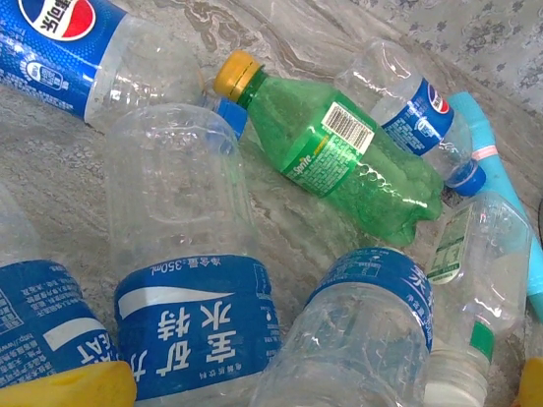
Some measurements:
[request] Does the blue label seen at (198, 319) appear to the left or to the right of the green bottle in the frame?
[reply] Left
[request] Right or left — which way should the gripper go to line up with the yellow cap seen at (241, 66)?
[reply] Left
[request] robot gripper, reach the green bottle: which vertical image direction?
[reply] Up
[request] For the blue label to reach the green bottle, which depth direction relative to the camera is needed: farther or closer?
[reply] Farther
[request] Picture the gripper moving 0.2m forward the way it points: would its fingertips end up short of the yellow cap seen at (241, 66)? Write 1 for yes and 0 for no.
[reply] 0
[request] Should the gripper move down or up in the image to stay away from the yellow cap seen at (241, 66)?
[reply] Down
[request] When the green bottle is moved to the blue label, is the motion up or down in the image?
[reply] Down
